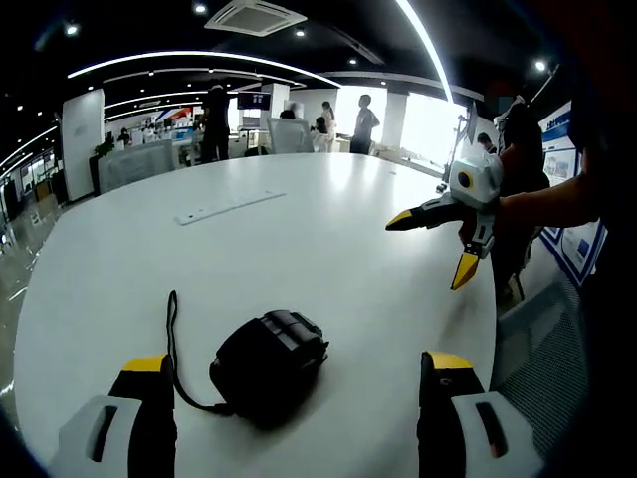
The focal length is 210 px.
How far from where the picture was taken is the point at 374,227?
43.9 centimetres

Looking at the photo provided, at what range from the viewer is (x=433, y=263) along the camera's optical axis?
1.138 ft

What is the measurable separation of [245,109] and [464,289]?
5714mm

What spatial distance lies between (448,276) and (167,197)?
702 mm

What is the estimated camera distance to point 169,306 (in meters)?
0.21

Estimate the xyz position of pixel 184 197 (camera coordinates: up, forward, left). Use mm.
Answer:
(149, 496, 335)

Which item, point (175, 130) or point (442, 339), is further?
point (175, 130)

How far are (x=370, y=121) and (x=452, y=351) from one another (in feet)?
11.47

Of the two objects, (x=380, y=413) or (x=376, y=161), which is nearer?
(x=380, y=413)

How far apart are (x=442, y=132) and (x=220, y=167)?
16.448 feet

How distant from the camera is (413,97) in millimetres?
3650

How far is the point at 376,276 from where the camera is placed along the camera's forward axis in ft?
1.00

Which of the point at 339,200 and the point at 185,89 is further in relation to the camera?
the point at 185,89

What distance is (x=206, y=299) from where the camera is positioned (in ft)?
0.77

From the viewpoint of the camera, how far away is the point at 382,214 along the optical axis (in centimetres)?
50.9

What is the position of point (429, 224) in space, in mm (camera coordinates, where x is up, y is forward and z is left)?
(39, 261, -172)

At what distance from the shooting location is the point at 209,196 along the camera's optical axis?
0.51 metres
